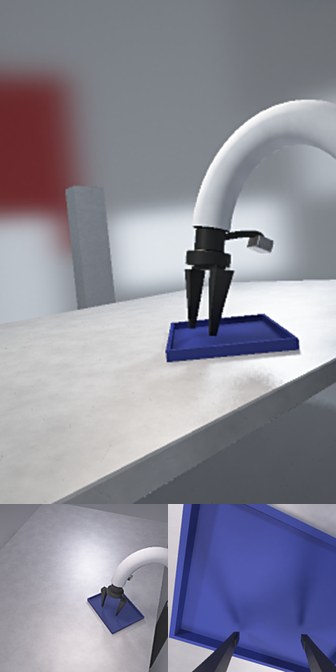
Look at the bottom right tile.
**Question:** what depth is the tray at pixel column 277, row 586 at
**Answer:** about 152 mm

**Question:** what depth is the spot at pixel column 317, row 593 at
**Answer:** about 147 mm

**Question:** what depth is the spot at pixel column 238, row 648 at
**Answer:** about 199 mm

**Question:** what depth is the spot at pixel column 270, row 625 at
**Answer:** about 177 mm

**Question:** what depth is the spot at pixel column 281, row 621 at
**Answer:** about 172 mm

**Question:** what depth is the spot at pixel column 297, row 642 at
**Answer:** about 184 mm

